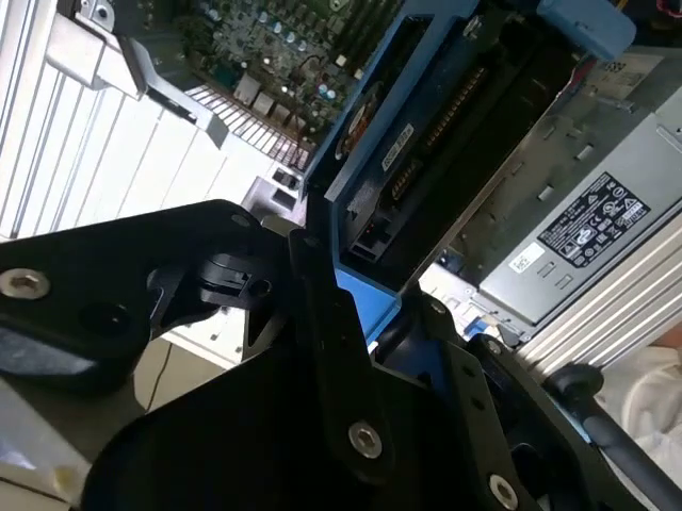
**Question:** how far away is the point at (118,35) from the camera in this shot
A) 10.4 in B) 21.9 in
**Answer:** A)

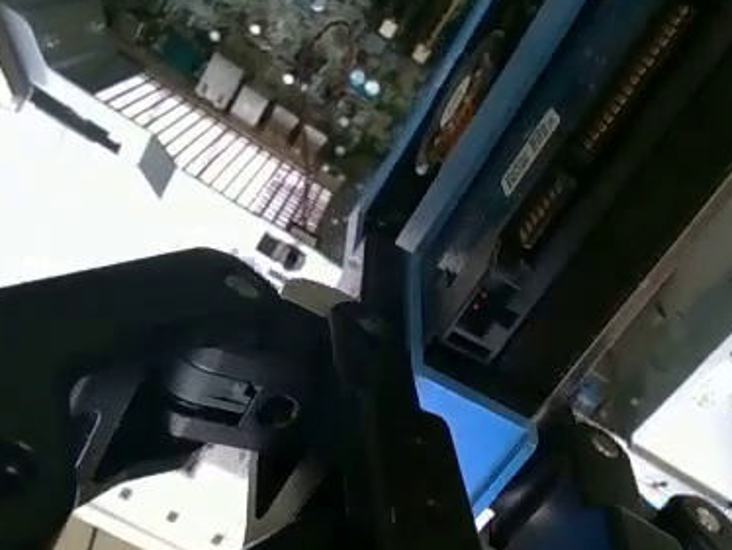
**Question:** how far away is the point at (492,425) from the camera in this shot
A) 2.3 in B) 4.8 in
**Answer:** B)

